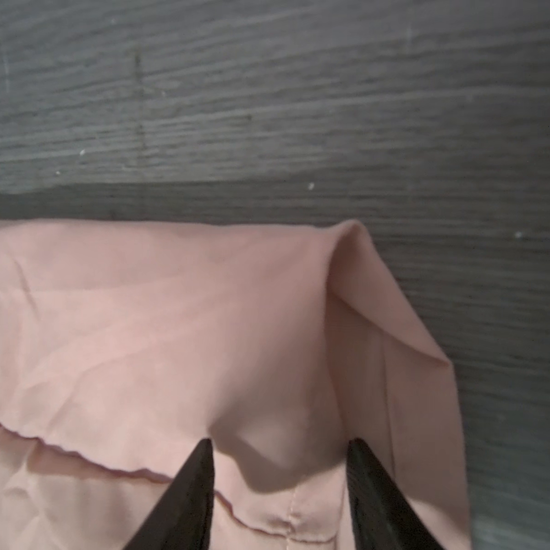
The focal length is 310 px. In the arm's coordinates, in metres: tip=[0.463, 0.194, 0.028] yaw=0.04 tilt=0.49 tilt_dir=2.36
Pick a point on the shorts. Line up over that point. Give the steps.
Shorts: pixel (101, 310)
Where the gripper would land: (284, 451)
Error right in the picture ≈ -0.059 m
Error up in the picture ≈ 0.039 m
Picture right, in the arm's axes = (cos(yaw), sin(yaw)) = (cos(0.04), sin(0.04)) = (0.999, 0.040)
Picture up, in the arm's axes = (-sin(yaw), cos(yaw)) = (-0.040, 0.999)
Move = error right × picture right + error up × picture up = -0.059 × (0.999, 0.040) + 0.039 × (-0.040, 0.999) = (-0.061, 0.037) m
Goal = tip + move = (0.463, 0.194) + (-0.061, 0.037) = (0.402, 0.231) m
Length of the move = √((-0.061)² + 0.037²) = 0.071 m
Lined up already (within 0.02 m)? 0.071 ≥ 0.02, so no
